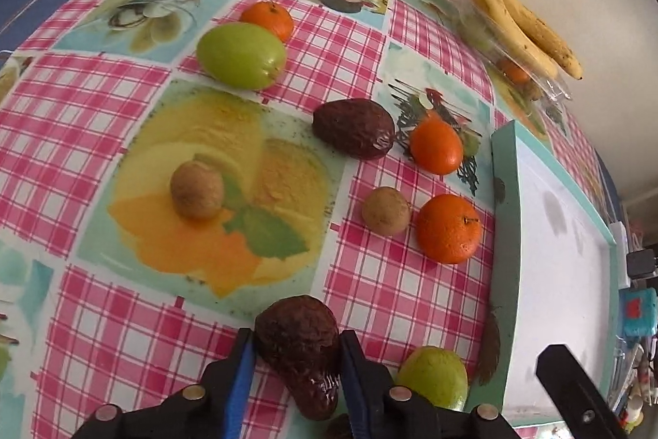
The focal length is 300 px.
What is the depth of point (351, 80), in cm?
17.3
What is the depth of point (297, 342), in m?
0.11
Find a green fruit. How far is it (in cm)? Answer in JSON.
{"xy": [241, 54], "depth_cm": 12.2}
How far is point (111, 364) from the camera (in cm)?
11.0
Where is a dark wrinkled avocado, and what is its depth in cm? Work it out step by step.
Location: (297, 333)
Endpoints: (280, 376), (338, 334)
Size in pixels = sqrt((338 - 280)**2 + (376 - 334)**2) = 72 px
Real size ~ 2.8 cm
Depth = focal length * real size / size in pixels = 300 * 2.8 / 72 = 11.7 cm
